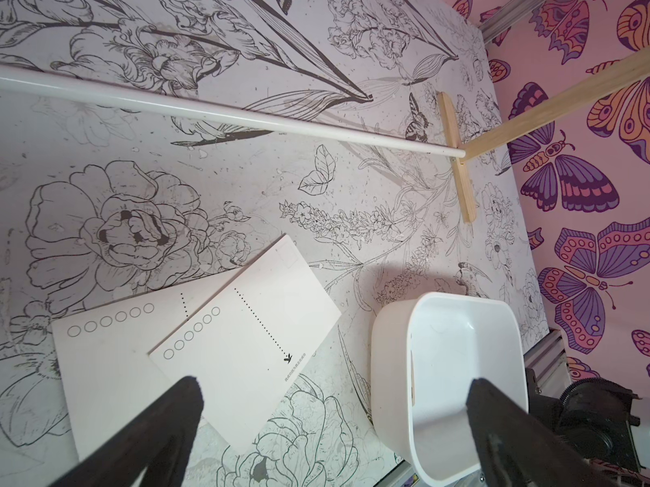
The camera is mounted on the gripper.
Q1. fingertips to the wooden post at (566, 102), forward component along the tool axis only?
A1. 0.326 m or so.

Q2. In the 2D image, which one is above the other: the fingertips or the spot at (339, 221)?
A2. The spot at (339, 221) appears above the fingertips in the 2D image.

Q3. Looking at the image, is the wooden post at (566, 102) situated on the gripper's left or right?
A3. The answer is right.

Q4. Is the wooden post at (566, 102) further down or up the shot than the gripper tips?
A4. The wooden post at (566, 102) is further up in the shot.

